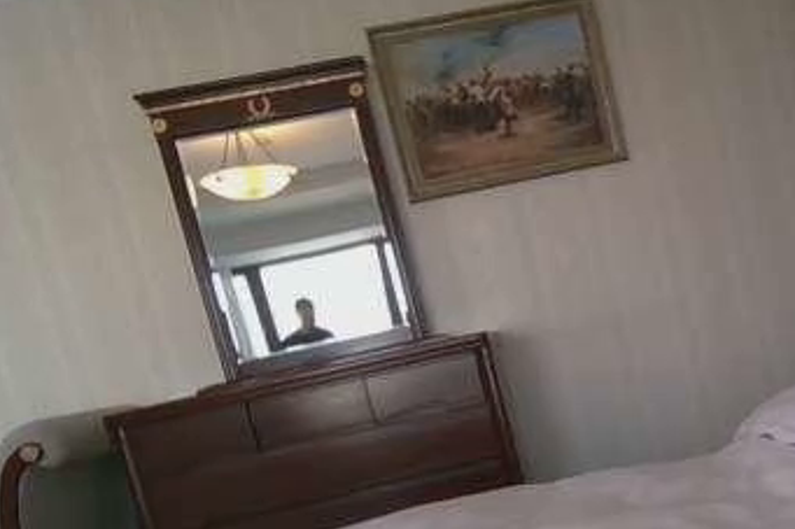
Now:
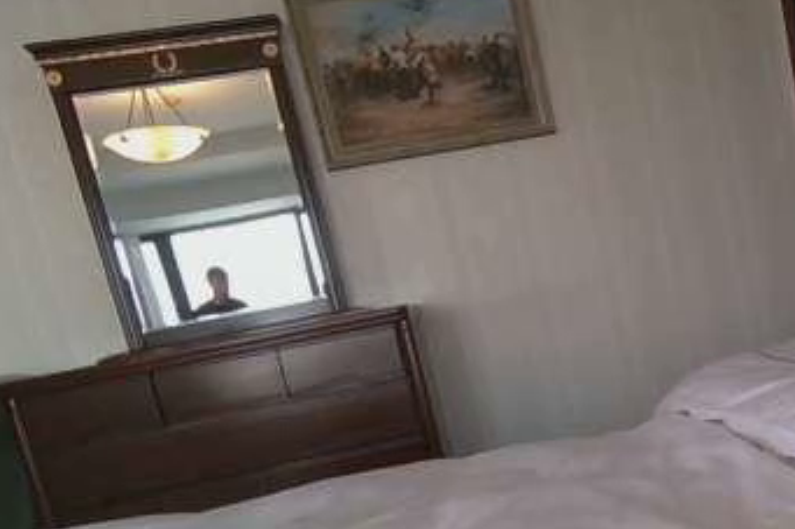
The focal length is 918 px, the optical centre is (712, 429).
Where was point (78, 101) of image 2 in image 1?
[179, 145]
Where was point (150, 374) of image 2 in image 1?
[245, 403]
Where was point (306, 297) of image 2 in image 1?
[389, 325]
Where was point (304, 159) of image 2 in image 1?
[387, 192]
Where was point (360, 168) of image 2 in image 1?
[440, 200]
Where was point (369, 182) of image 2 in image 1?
[449, 213]
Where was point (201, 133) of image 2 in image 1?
[290, 171]
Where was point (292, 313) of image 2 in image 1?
[376, 341]
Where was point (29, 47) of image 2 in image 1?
[137, 98]
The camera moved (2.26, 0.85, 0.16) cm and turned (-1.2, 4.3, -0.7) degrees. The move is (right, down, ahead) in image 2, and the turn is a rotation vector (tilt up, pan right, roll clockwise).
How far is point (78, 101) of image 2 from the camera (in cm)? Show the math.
In image 1: (179, 145)
Lens distortion: too large to triangulate
Depth: about 289.9 cm
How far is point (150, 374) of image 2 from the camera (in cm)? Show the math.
In image 1: (245, 403)
Lens distortion: small
With the camera's turn undone = (245, 403) rotated by (1.2, -4.3, 0.7) degrees = (155, 376)
Shift in x = 155 - 150 = 5 px, too small to triangulate
Depth: about 266.4 cm
